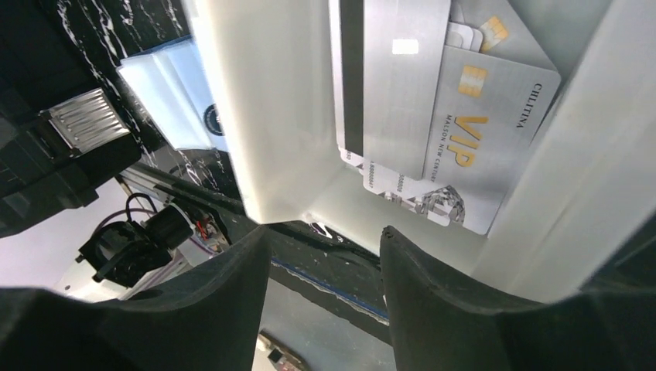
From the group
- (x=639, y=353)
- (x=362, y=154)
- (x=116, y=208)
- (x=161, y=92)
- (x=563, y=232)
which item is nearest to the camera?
(x=639, y=353)

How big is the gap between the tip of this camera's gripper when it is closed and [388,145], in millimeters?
58

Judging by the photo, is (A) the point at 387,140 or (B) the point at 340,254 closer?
(A) the point at 387,140

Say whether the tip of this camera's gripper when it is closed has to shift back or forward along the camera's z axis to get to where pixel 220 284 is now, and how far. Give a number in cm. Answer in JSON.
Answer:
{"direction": "back", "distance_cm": 6.7}

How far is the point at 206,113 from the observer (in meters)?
0.294

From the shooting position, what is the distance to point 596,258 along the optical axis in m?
0.073

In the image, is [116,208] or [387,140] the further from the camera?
[116,208]

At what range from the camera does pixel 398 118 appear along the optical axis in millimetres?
159

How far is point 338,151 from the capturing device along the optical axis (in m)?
0.209

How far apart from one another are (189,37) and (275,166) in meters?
0.159

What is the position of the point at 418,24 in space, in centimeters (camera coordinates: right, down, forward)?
(3.5, -6.3, 12.8)

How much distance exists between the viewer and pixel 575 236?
0.071 metres

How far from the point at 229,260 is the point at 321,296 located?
0.326 metres

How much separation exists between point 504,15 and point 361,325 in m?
0.345

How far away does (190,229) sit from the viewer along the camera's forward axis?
53.3 cm

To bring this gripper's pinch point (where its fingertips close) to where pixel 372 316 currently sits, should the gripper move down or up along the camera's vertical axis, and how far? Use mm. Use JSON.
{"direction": "down", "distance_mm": 113}

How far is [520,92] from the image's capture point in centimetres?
12.1

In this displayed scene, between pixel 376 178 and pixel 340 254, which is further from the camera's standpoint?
pixel 340 254

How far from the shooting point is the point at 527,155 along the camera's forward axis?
13.3 centimetres

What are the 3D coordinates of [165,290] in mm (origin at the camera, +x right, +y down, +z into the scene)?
(-38, 23, 77)

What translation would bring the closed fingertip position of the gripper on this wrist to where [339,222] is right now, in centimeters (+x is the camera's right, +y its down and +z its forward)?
(0.8, 0.1, 5.5)

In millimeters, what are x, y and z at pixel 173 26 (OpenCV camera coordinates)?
(-121, -127, 261)

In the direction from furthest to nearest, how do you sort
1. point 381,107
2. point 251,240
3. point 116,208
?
point 116,208
point 381,107
point 251,240

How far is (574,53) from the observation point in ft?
0.369

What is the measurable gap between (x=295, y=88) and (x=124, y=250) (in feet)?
1.360

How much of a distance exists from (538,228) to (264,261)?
0.322 ft

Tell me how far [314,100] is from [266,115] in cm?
3.4
